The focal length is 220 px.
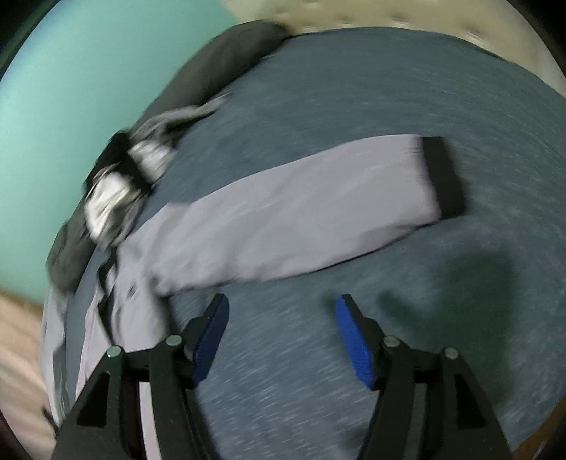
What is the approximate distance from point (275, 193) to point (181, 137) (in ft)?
2.03

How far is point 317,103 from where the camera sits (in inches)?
14.43

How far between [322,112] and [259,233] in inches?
10.22

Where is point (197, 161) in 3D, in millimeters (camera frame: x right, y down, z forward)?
(-228, -218, 519)

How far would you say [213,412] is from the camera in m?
0.22

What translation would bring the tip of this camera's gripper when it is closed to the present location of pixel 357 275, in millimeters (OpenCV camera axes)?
(70, -6, 73)

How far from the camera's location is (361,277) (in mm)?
198

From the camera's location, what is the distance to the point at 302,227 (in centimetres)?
24.1

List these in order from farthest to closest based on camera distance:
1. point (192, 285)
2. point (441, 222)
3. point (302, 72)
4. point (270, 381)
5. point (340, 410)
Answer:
point (302, 72) → point (192, 285) → point (270, 381) → point (441, 222) → point (340, 410)

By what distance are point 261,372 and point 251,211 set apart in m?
0.20

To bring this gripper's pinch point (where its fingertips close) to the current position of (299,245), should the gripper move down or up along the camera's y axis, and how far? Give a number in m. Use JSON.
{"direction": "up", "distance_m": 0.035}

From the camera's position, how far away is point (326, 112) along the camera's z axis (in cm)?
33.9

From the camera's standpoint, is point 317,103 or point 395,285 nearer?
point 395,285

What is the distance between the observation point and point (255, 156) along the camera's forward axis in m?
0.39

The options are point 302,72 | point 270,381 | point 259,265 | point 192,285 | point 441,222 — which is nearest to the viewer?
point 441,222

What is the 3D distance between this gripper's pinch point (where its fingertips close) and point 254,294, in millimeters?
148

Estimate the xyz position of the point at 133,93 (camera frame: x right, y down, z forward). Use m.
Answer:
(-0.751, -0.755, 0.698)

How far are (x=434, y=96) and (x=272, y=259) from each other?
0.35m

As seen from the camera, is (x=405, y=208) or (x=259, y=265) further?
(x=259, y=265)

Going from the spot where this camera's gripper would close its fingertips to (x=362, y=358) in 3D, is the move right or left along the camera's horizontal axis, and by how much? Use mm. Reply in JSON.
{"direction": "right", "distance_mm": 31}

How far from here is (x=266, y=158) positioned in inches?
14.60

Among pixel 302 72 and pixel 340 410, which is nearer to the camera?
pixel 340 410

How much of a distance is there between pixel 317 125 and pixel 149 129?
2.092 ft

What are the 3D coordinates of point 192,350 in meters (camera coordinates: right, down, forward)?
(-0.035, 0.041, 0.072)

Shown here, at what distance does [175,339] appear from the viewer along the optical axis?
76 millimetres

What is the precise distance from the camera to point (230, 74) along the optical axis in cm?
60.9

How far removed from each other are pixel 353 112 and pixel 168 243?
402 millimetres
